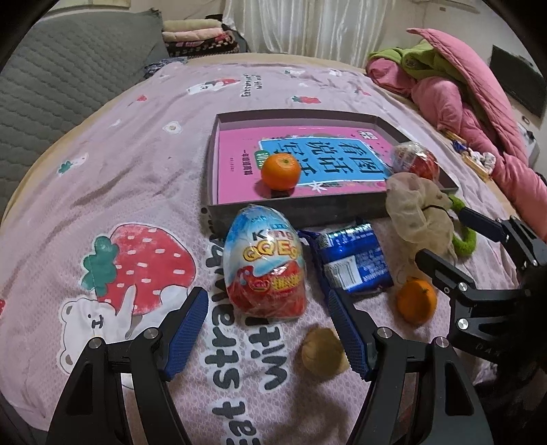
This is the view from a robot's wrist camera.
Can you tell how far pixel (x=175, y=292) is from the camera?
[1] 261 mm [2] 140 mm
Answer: 2
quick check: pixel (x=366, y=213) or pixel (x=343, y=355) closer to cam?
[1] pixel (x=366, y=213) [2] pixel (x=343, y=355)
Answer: 2
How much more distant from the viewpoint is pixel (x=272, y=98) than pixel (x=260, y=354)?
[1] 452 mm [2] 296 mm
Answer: 2
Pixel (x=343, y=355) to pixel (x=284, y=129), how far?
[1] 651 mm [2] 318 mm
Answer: 2
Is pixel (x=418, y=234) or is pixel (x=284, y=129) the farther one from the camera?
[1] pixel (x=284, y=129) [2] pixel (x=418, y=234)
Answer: 1
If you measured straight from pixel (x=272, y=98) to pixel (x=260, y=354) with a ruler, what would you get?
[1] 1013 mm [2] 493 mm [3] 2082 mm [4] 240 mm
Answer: 2
